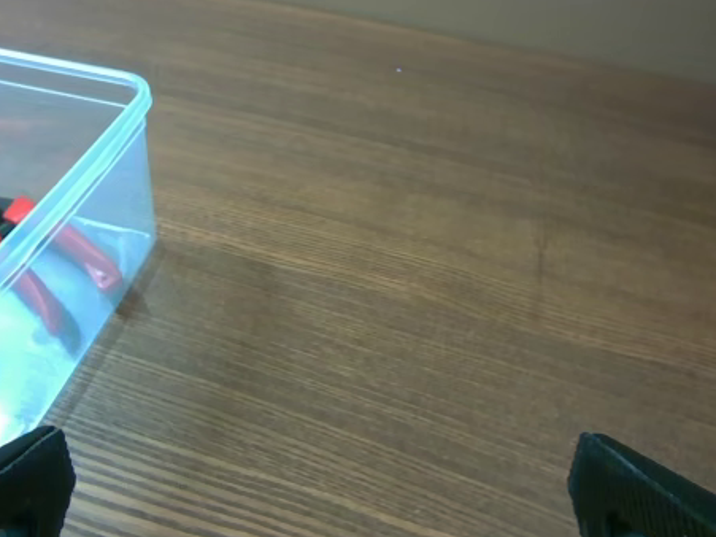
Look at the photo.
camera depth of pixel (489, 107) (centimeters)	46.1
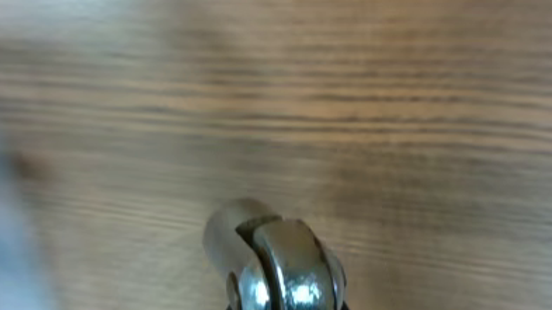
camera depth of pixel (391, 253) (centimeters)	11.2
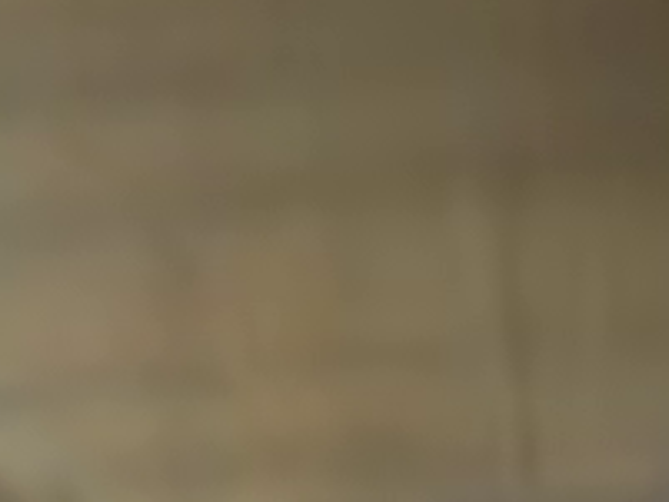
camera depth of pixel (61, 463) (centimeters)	32.6
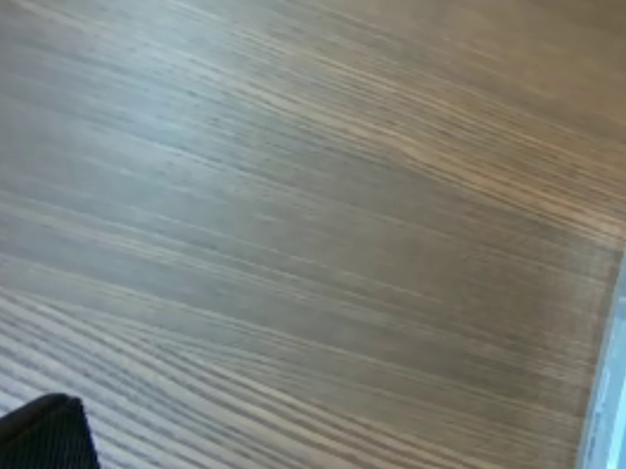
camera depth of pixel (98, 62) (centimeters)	39.1
